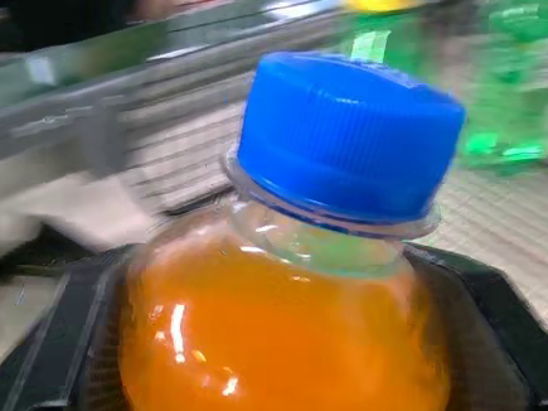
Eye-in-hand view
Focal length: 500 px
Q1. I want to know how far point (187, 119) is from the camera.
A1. 458 mm

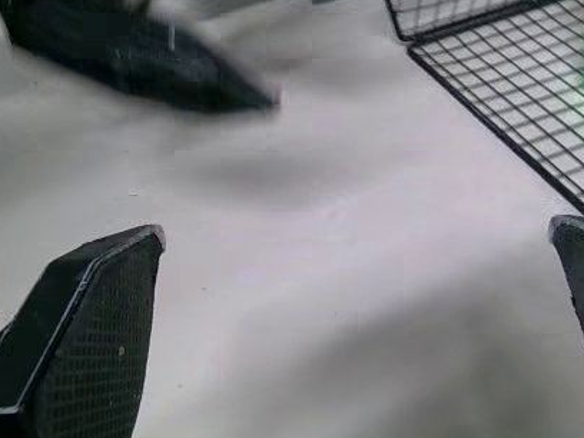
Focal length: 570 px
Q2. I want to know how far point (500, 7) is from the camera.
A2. 334 mm

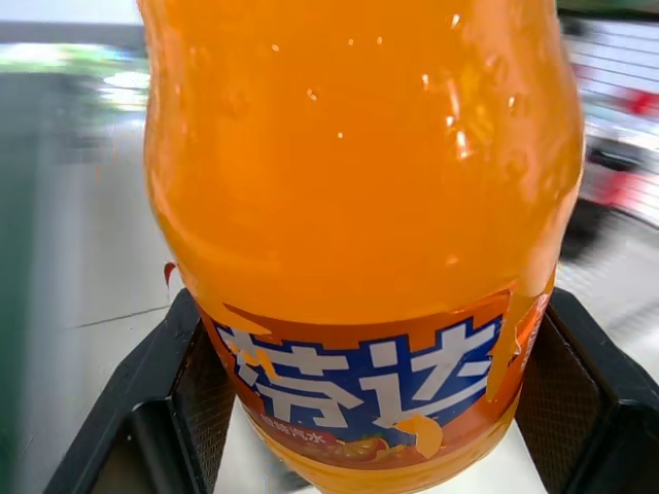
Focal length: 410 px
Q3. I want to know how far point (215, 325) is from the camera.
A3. 60 mm

